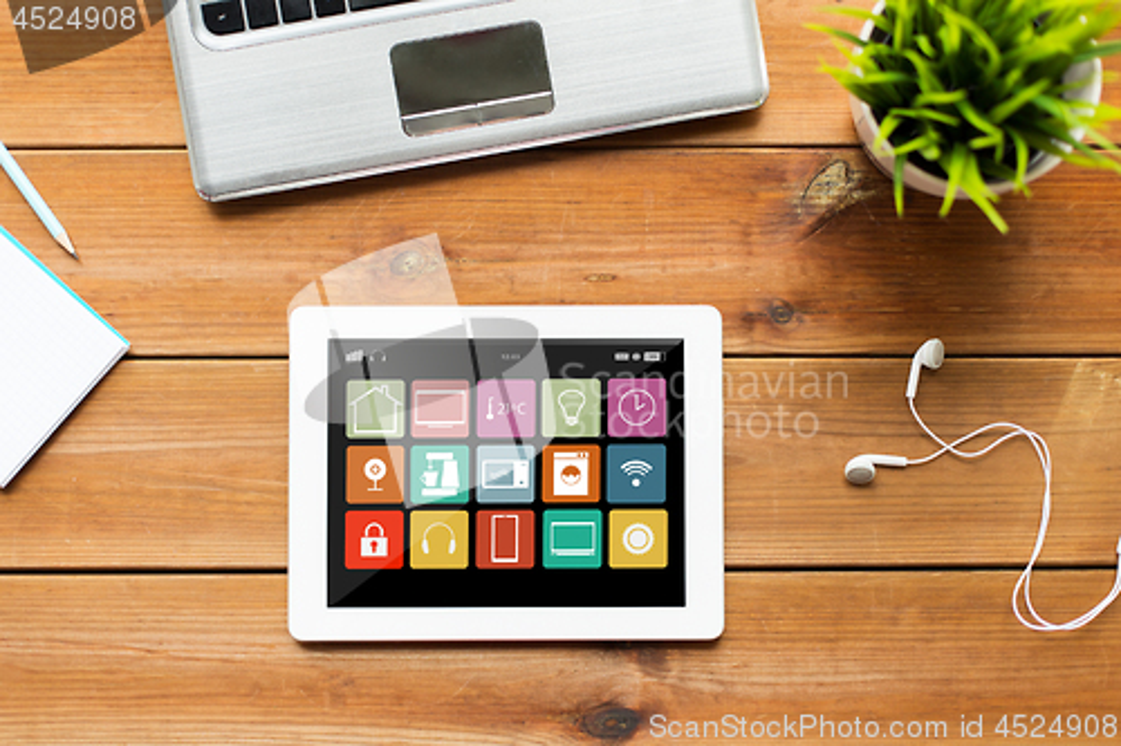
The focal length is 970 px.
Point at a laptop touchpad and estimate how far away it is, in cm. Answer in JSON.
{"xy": [471, 79], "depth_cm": 52.9}
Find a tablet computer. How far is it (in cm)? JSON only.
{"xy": [505, 473], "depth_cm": 54.4}
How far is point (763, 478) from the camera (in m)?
0.553
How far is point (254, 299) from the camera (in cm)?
55.4
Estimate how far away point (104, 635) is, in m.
0.551
